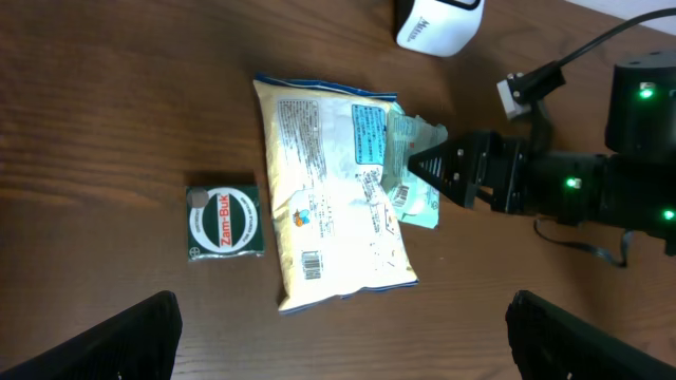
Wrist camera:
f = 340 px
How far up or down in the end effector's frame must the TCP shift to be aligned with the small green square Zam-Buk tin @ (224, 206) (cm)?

It's 6.9cm down in the gripper's frame.

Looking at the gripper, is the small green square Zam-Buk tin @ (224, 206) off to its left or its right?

Left, I think.

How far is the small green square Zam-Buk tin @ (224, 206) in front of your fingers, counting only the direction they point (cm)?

Close to 18.7cm.

